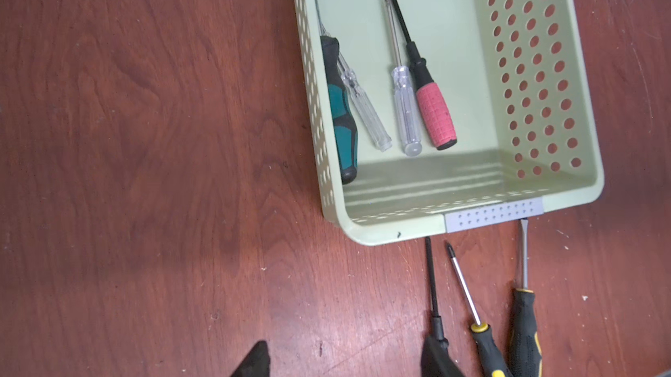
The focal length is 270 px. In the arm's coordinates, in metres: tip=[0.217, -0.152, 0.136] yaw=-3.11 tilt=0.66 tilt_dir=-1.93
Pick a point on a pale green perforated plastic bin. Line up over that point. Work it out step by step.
Pale green perforated plastic bin: pixel (487, 3)
Spot straight below the gripper: (305, 281)
Error right in the picture: about 0.176 m
Error up in the picture: about 0.249 m
Picture right, in the arm's axes = (cos(yaw), sin(yaw)) = (cos(-3.11), sin(-3.11)) = (-1.000, -0.032)
Picture up, in the arm's axes = (-sin(yaw), cos(yaw)) = (0.032, -1.000)
Move = error right * picture right + error up * picture up = 0.176 * (-1.000, -0.032) + 0.249 * (0.032, -1.000) = (-0.168, -0.255) m
Target = tip + move = (0.217, -0.152) + (-0.168, -0.255) = (0.049, -0.407) m
Distance to move = sqrt((-0.168)^2 + (-0.255)^2) = 0.305 m
Lined up to begin with (within 0.02 m)? 0.305 >= 0.02, so no
